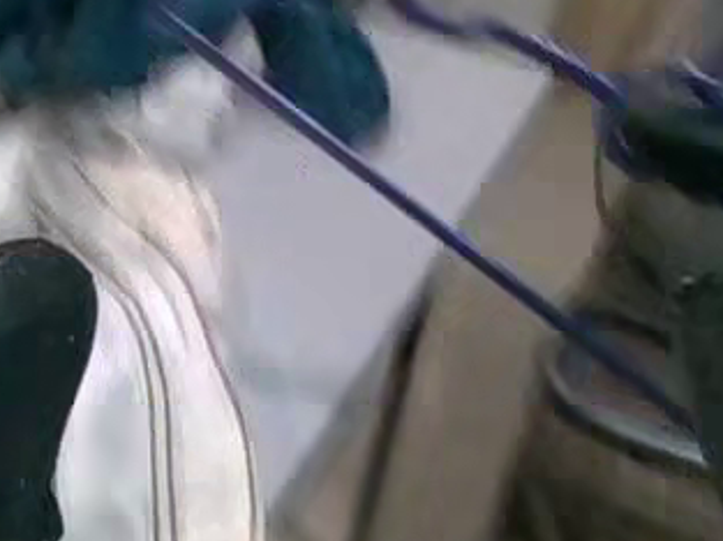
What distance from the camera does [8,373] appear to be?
77 mm

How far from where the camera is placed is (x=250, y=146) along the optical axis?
0.625 metres

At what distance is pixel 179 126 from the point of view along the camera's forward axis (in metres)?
0.575

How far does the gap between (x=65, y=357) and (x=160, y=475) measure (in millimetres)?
256

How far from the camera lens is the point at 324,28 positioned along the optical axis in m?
0.697

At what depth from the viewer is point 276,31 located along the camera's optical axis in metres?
0.696

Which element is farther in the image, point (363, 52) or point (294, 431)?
point (363, 52)

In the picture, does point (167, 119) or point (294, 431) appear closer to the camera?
point (294, 431)

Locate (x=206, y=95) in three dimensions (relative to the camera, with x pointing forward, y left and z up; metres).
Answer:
(0.597, 0.101, 0.111)

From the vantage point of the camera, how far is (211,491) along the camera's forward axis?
1.106 feet

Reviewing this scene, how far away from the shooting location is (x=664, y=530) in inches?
35.34

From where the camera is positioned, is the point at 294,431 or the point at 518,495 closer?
the point at 294,431

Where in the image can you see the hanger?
(361, 167)

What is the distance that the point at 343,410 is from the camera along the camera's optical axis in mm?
424

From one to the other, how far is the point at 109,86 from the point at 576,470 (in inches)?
23.31

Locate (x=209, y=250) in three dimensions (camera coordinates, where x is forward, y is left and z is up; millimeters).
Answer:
(447, 74, 9)

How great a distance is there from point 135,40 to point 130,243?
20.6cm

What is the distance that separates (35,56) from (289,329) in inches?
9.54
